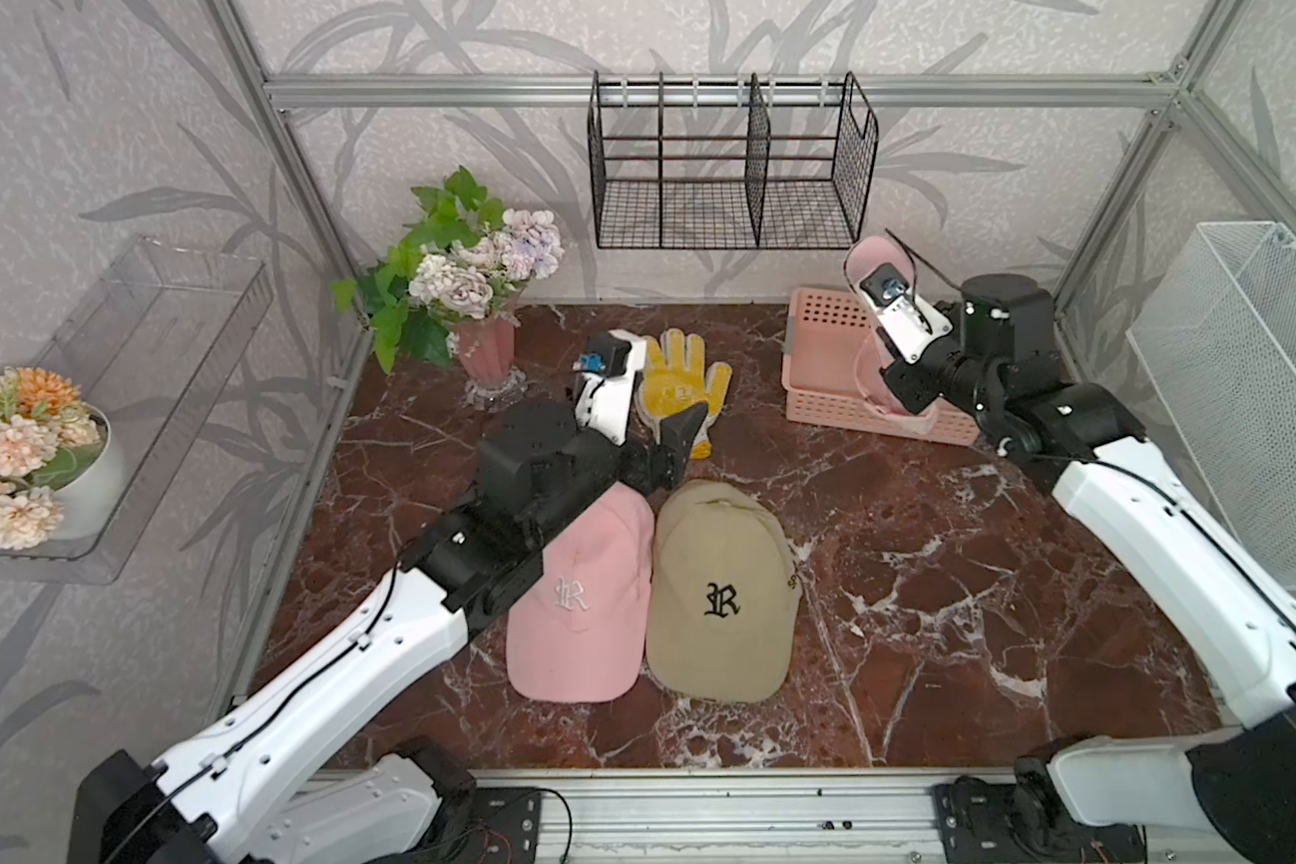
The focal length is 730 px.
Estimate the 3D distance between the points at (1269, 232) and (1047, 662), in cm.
53.9
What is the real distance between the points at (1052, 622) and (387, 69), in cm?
109.0
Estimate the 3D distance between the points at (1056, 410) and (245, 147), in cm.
99.2
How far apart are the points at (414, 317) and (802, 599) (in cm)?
58.0
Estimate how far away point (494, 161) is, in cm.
106.4
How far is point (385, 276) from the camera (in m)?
0.82
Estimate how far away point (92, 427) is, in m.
0.58
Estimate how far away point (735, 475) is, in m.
1.03
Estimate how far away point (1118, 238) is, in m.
1.13
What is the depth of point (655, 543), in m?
0.92
